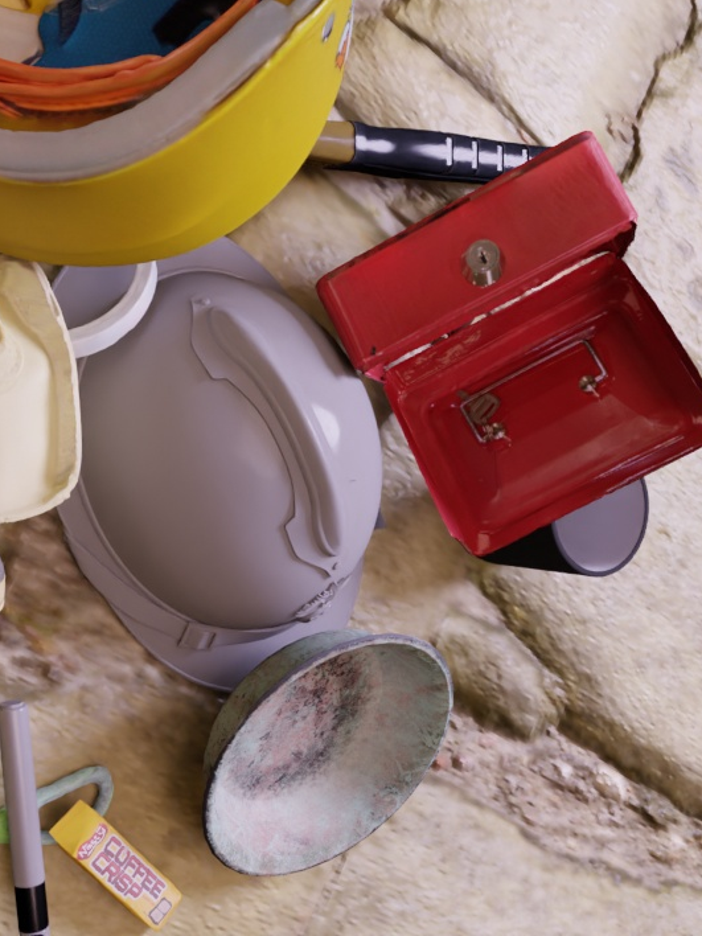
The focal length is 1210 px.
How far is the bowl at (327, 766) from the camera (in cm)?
65.0
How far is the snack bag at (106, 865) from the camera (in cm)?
62.2
